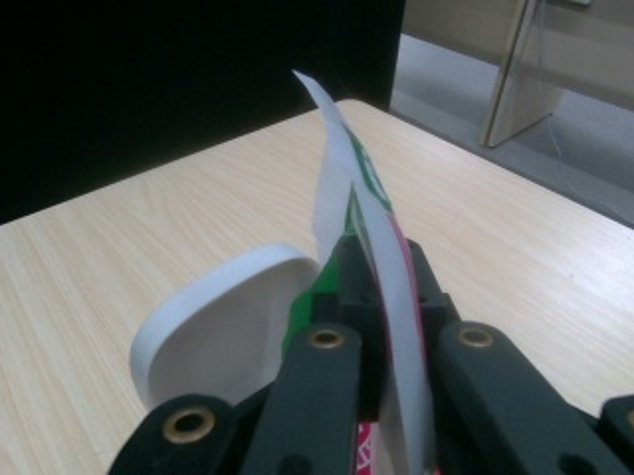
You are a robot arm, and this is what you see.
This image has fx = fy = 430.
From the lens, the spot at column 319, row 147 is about 21.2 inches away.
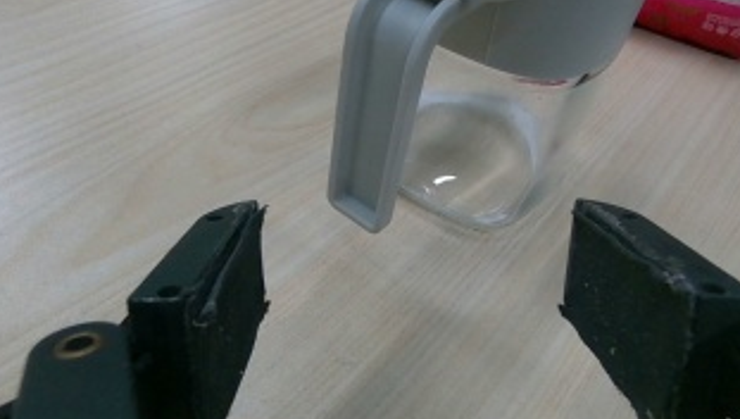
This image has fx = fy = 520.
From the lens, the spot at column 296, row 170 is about 8.1 inches away.
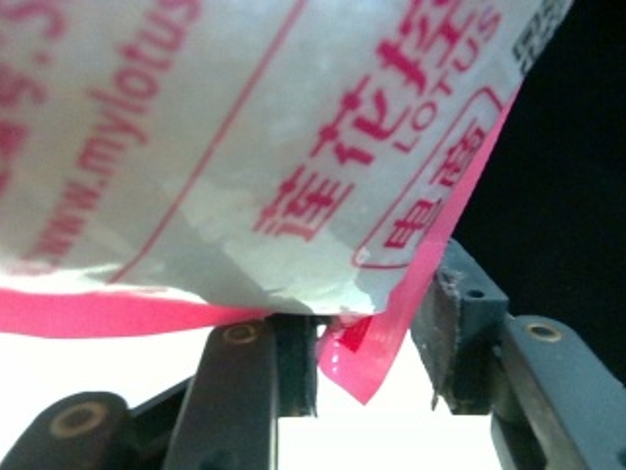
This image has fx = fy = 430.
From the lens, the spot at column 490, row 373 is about 3.0 inches away.
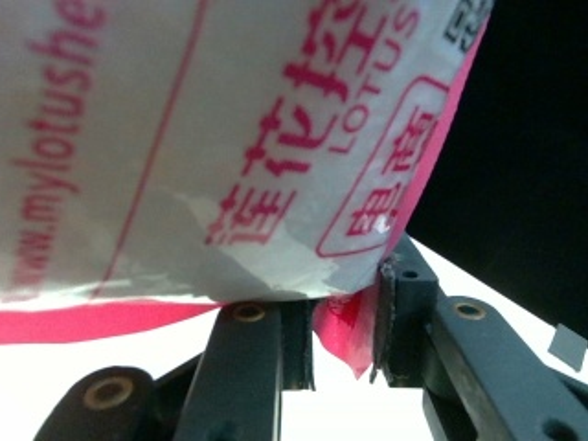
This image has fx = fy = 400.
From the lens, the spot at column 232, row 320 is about 2.8 inches away.
